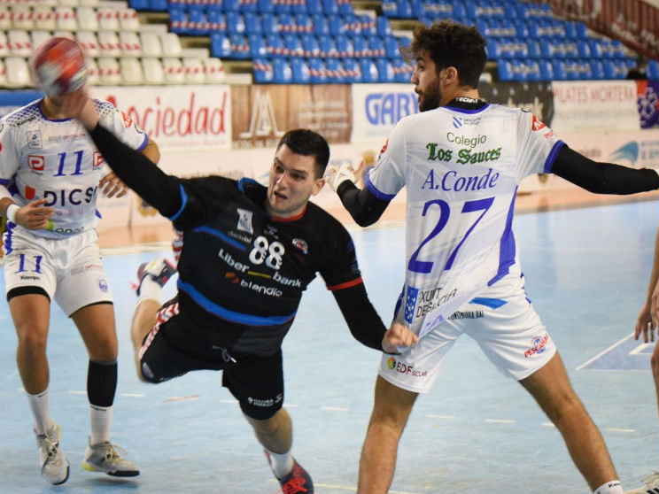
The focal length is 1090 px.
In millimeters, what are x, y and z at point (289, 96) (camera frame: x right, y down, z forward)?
(-786, -2944, 21263)

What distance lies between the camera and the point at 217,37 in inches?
872

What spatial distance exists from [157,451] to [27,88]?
1273cm

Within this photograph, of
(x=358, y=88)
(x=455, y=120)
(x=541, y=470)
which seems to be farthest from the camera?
(x=358, y=88)

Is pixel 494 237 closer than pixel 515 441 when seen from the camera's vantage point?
Yes

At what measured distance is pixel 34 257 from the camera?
5752 mm

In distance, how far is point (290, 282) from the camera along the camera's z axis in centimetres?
455

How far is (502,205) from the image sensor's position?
4386mm

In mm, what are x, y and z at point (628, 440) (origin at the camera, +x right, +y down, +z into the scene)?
(1635, 1058, 5972)

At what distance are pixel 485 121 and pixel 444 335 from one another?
881 mm

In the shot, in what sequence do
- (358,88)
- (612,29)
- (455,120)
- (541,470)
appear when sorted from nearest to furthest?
(455,120) → (541,470) → (358,88) → (612,29)

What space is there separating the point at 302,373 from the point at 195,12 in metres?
15.7

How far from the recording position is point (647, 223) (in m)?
18.1

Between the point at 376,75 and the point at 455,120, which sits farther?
the point at 376,75

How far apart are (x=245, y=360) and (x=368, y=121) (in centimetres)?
1836

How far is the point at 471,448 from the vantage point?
19.3ft

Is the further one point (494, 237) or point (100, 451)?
point (100, 451)

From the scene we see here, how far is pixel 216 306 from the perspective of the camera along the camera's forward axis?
4.55m

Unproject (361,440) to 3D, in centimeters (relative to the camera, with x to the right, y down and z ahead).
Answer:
(18, 109, 613)

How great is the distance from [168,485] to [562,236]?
11744 millimetres

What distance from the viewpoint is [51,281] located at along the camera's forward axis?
227 inches

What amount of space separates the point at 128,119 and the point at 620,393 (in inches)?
140

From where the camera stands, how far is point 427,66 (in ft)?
14.3
